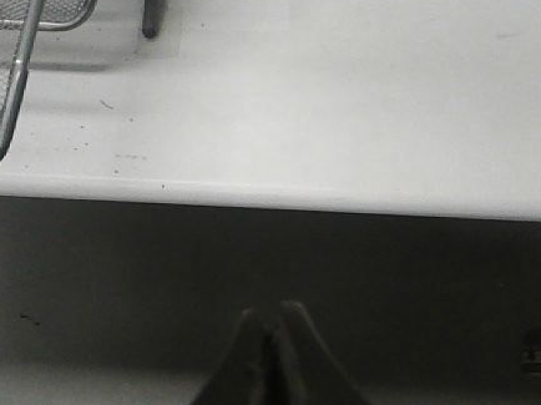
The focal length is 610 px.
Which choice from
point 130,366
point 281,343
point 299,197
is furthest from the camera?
point 130,366

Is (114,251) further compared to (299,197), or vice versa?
(114,251)

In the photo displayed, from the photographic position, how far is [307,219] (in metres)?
0.898

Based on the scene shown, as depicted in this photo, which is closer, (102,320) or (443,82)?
(443,82)

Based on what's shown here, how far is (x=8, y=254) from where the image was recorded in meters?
1.128

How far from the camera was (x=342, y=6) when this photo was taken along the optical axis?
16.70 inches

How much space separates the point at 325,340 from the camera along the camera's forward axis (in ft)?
3.449

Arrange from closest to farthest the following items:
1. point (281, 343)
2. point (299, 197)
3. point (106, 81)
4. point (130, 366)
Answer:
point (281, 343)
point (299, 197)
point (106, 81)
point (130, 366)

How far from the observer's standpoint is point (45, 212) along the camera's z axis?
1129 millimetres

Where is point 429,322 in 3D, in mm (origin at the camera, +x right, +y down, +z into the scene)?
(270, 203, 1052)

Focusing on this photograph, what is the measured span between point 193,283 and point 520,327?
56.0 cm

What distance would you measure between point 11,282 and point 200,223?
35.3 cm

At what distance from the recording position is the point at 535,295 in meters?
1.058

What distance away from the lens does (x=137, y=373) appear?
1050 millimetres

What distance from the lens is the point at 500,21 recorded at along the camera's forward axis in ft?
1.359

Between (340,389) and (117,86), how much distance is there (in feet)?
1.183

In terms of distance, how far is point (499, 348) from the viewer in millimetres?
1032

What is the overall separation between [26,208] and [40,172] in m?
0.819

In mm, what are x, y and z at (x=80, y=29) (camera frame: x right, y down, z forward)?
(-132, -121, 426)

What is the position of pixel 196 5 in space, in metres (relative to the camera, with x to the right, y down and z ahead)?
(-0.052, -0.138, 0.429)

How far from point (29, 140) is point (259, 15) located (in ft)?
0.577

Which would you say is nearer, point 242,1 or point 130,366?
point 242,1

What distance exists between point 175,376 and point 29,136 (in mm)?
728
